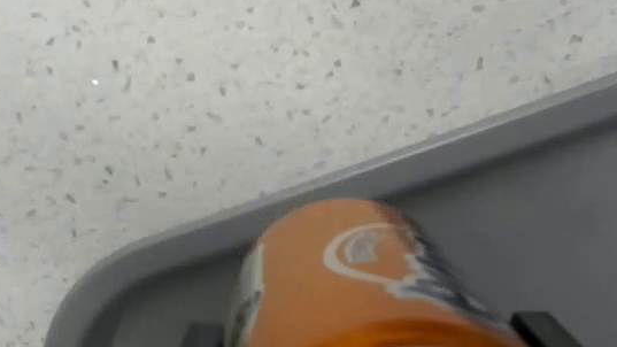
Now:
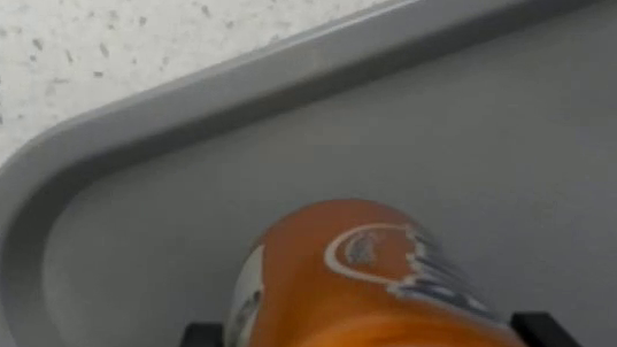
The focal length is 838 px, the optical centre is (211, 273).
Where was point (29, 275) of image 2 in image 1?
out of view
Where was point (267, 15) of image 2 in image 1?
[312, 144]
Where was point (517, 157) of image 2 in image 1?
[532, 260]
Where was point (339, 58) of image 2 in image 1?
[380, 188]
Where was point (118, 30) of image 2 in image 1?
[181, 158]
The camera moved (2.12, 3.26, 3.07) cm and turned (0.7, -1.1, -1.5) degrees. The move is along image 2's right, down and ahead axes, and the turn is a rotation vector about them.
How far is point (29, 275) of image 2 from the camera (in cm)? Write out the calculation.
Same point in image 1: out of view, so can't triangulate
Depth ~ 24.8 cm
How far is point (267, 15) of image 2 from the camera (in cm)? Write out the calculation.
Same point in image 1: (312, 144)
Lens distortion: small
With the camera's turn undone = (312, 144) rotated by (-0.7, 1.1, 1.5) degrees = (331, 157)
Parallax in y = 157 - 15 = 142 px
Pixels from centre = 157 - 273 = -116 px
Depth = (focal length * move down - pixels from centre * move ahead) / parallax = (838 * 3.26 - (-116) * 3.07) / 142 = (2731.88 - (-356.12)) / 142 = 3088 / 142 = 21.7 cm
